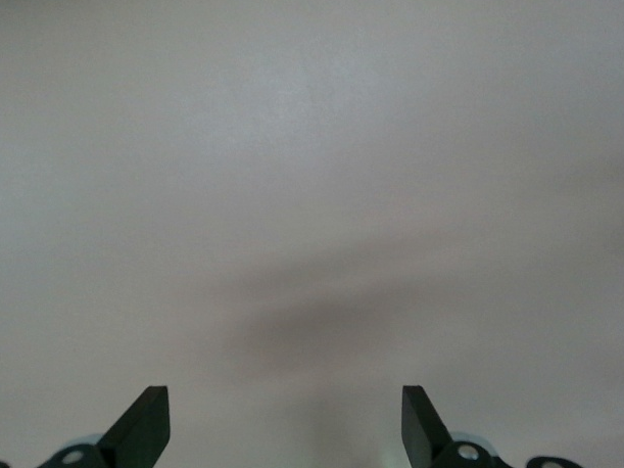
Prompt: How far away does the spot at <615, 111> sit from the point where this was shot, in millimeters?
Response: 542 millimeters

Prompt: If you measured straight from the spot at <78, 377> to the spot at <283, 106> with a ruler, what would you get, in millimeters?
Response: 529 millimeters

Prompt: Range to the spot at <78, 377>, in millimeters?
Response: 621 millimeters

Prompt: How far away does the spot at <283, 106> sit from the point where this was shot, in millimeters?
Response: 545 millimeters

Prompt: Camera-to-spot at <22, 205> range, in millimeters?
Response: 572 millimeters

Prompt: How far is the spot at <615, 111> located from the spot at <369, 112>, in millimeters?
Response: 337 millimeters

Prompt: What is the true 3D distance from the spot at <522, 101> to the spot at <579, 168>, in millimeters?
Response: 127 millimeters

